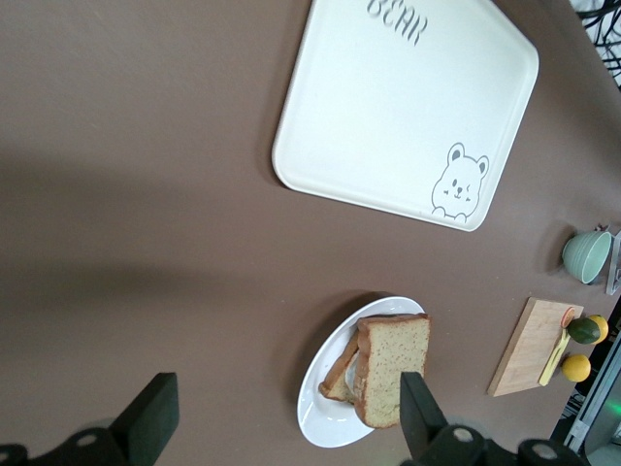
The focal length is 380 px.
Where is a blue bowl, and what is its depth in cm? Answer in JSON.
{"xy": [585, 251], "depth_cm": 77.7}
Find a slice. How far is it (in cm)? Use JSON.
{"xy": [393, 344], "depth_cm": 46.0}
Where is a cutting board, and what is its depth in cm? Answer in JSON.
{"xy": [536, 335], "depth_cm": 85.4}
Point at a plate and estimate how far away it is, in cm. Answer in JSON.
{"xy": [331, 424], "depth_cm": 49.7}
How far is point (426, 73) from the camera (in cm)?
41.6
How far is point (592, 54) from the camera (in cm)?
61.4
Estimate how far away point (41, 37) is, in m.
0.228
